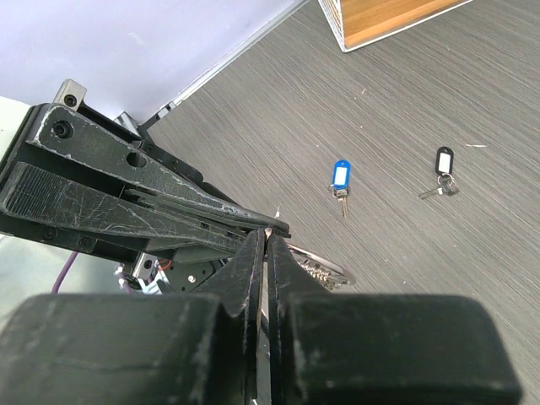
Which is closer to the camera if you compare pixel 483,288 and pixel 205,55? Looks like pixel 483,288.
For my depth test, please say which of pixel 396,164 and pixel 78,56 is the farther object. The farther one is pixel 78,56.
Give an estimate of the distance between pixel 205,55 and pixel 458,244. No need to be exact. Straight line: 587 mm.
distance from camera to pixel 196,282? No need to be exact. About 485 mm from the camera.
